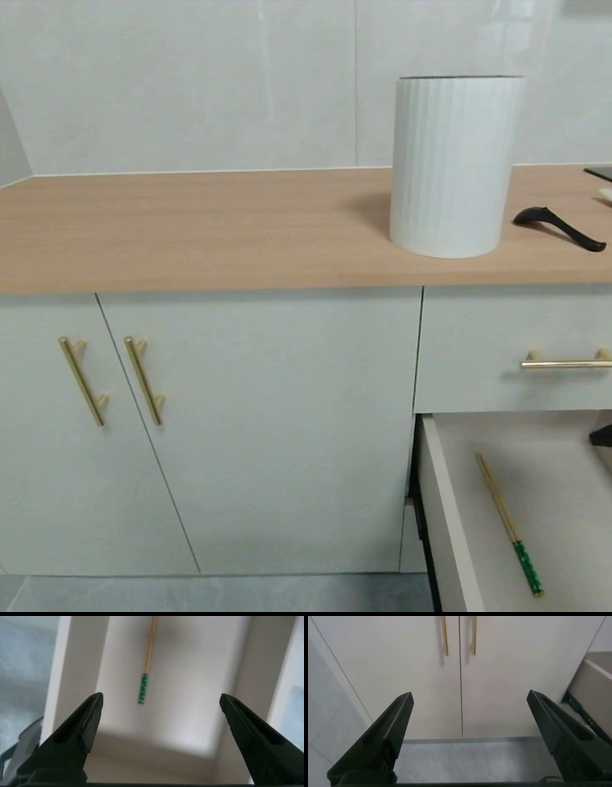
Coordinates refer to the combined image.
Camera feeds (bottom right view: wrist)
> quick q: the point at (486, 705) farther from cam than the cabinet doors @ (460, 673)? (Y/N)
Y
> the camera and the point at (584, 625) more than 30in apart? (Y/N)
N
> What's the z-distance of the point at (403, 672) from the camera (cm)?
Around 53.7cm
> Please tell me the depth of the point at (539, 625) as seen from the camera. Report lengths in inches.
Around 17.4in
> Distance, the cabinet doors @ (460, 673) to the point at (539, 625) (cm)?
Around 28.3cm
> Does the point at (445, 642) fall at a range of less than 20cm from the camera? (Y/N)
N
